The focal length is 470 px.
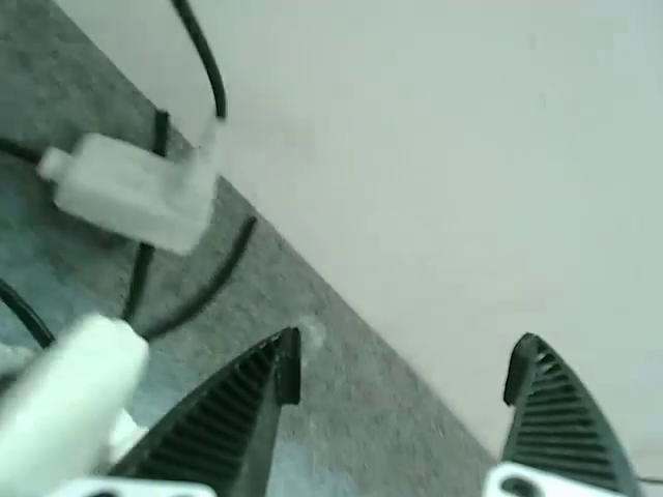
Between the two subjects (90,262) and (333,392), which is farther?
(333,392)

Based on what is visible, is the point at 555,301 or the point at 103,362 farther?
the point at 555,301

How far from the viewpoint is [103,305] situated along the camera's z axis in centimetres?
17.1

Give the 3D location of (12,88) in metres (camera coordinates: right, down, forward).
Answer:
(-0.122, -0.059, 0.172)

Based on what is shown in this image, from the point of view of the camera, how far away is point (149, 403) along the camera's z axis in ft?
0.564

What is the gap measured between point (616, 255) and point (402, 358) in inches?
6.03

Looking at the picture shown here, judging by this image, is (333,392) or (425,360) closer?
(333,392)

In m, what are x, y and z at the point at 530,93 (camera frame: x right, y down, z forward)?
(0.076, -0.064, 0.192)

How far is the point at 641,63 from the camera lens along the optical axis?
177 mm

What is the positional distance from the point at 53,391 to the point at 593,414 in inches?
4.32

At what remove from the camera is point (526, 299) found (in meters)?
0.272

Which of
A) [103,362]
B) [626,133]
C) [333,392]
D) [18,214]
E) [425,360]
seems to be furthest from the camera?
[425,360]

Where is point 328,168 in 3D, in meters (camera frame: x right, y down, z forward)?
(-0.008, -0.040, 0.232)

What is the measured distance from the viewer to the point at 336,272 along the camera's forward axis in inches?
11.08

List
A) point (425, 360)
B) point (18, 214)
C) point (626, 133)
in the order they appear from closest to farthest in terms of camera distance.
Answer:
point (18, 214)
point (626, 133)
point (425, 360)

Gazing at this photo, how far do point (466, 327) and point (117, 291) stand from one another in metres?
0.205

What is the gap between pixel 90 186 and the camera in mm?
163

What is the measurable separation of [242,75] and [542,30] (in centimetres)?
12.3

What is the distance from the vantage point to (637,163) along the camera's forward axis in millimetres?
204

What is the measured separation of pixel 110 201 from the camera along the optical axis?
0.548ft

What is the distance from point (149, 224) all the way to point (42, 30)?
9.6 cm

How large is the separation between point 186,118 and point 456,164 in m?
0.130

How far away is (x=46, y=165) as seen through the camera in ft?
0.532
